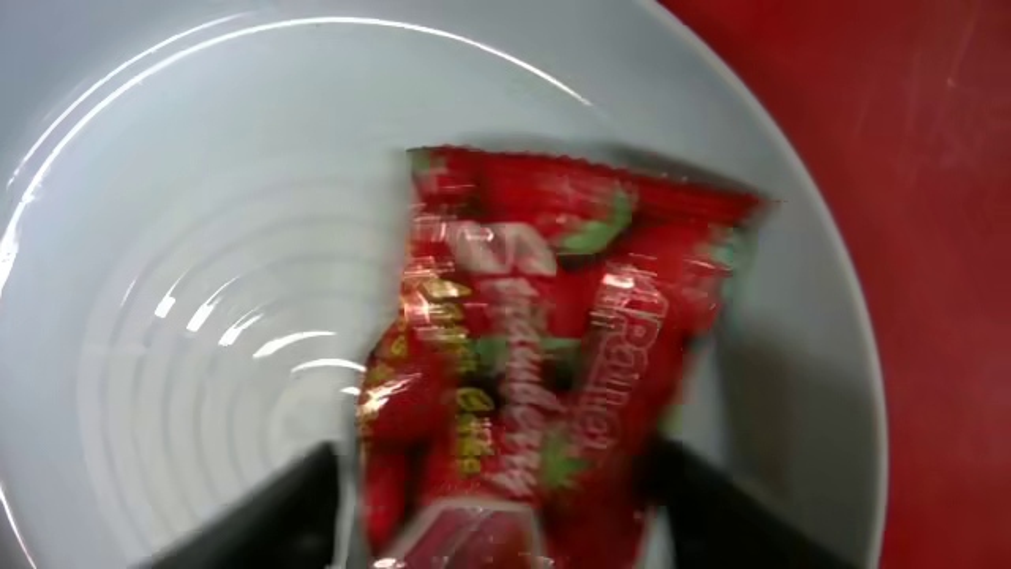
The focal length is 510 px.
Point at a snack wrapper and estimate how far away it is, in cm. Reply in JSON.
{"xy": [571, 267], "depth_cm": 8.5}
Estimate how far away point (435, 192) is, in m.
0.09
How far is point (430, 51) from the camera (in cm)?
9.2
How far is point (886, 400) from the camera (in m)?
0.10
